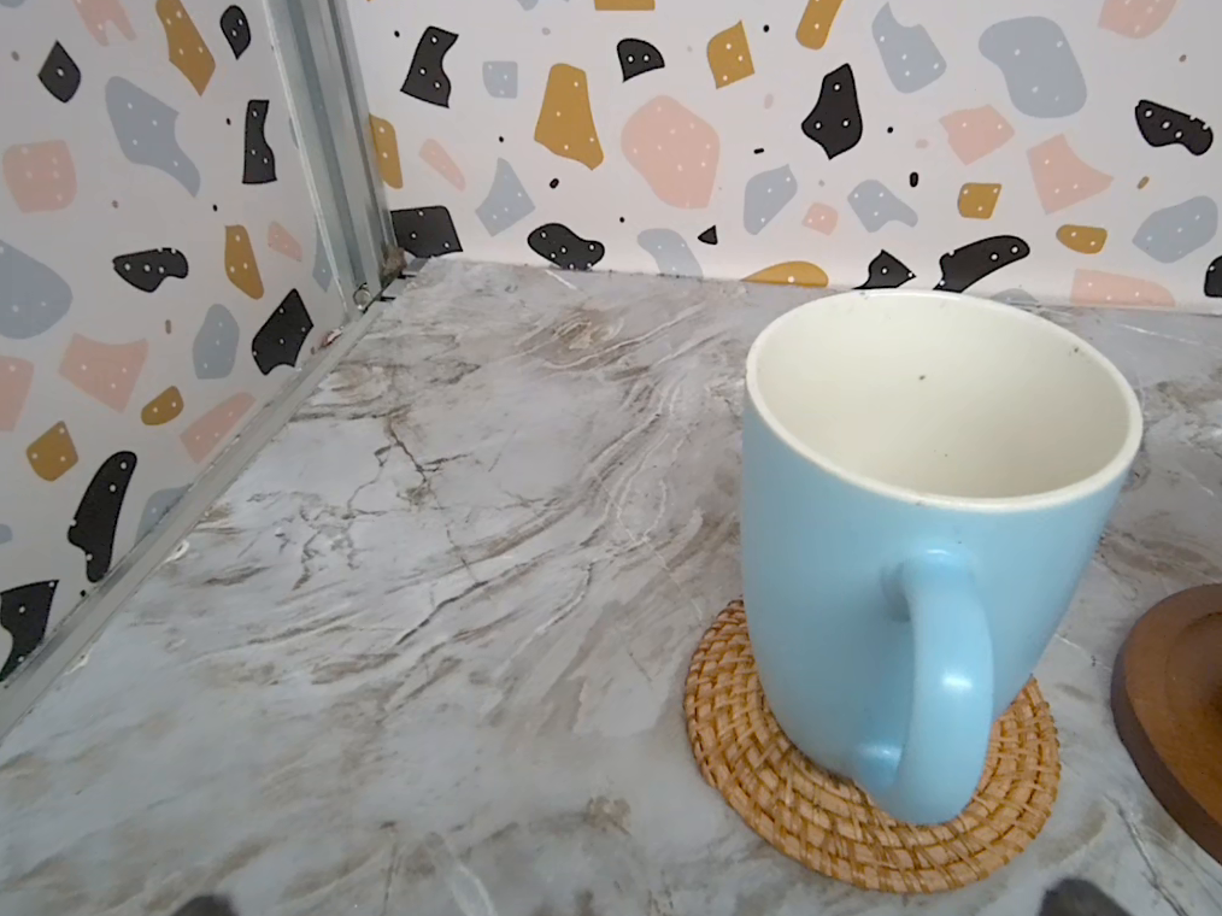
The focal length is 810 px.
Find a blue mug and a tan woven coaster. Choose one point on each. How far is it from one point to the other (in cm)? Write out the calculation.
Blue mug: at (941, 424), depth ≈ 22.2 cm
Tan woven coaster: at (805, 811), depth ≈ 21.9 cm
Difference across the image ≈ 10.5 cm
Depth difference = 22.2 − 21.9 = 0.3 cm
Straight-line distance = √(difference across the image² + depth difference²) = √(10.5² + 0.3²) = 10.5 cm
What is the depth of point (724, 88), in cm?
44.8
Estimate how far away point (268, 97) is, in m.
0.448
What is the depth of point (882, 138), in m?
0.447
